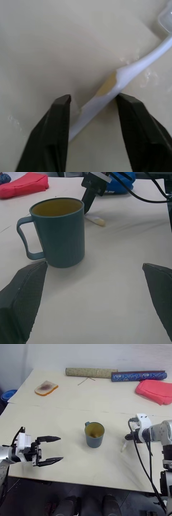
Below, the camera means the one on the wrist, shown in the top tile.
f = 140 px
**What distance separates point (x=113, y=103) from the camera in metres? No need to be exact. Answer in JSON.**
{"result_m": 0.10}

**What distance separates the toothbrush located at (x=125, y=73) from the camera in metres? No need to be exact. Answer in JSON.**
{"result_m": 0.09}

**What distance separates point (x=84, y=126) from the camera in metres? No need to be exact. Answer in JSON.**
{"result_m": 0.09}

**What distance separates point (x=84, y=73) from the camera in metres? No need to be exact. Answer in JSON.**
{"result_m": 0.11}

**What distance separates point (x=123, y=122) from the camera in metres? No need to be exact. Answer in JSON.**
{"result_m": 0.08}

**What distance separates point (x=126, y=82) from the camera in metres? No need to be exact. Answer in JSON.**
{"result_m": 0.09}

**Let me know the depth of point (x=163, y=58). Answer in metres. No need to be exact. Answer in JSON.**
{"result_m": 0.10}

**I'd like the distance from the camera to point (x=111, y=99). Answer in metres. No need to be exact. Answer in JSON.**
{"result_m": 0.09}

